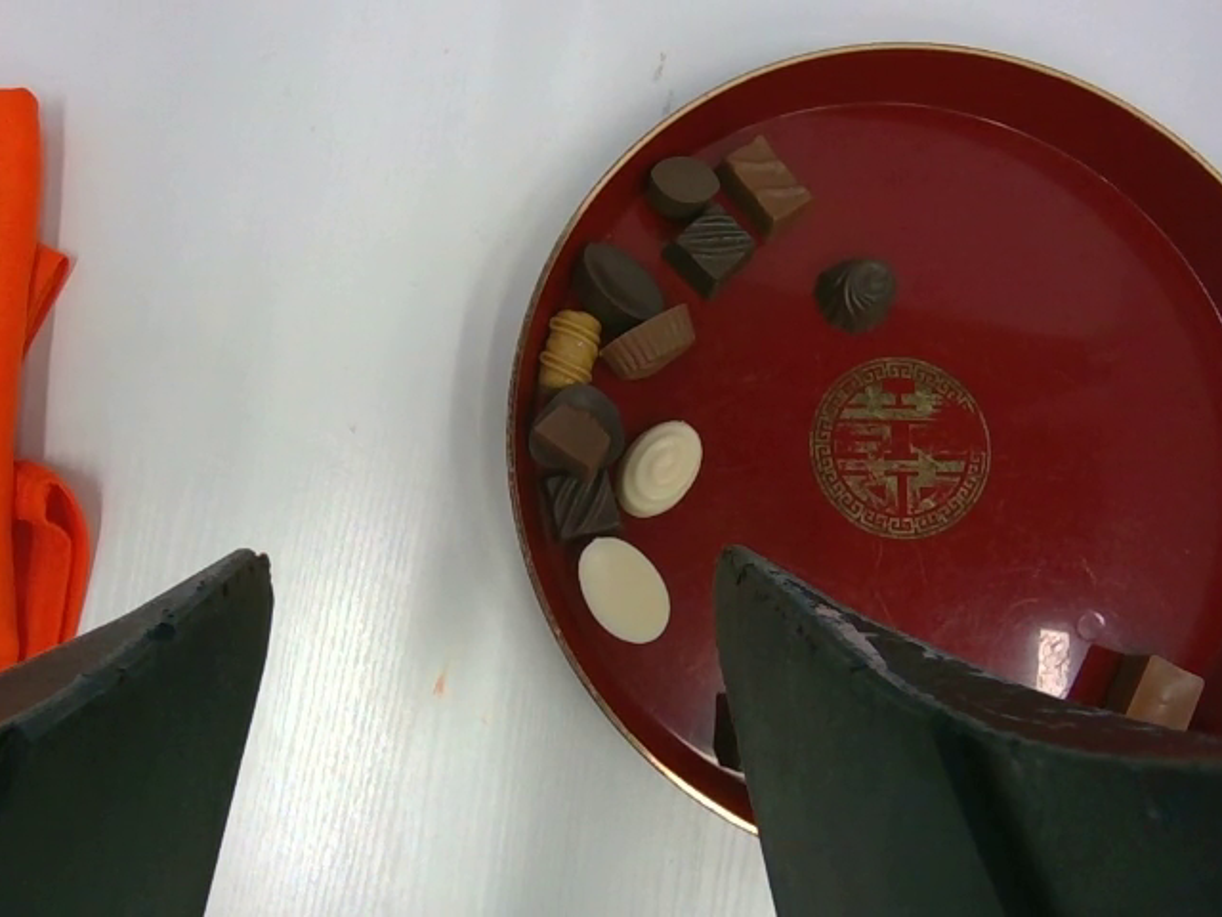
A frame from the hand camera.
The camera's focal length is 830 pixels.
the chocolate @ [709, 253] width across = 1 inch
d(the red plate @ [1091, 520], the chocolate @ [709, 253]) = 7 inches
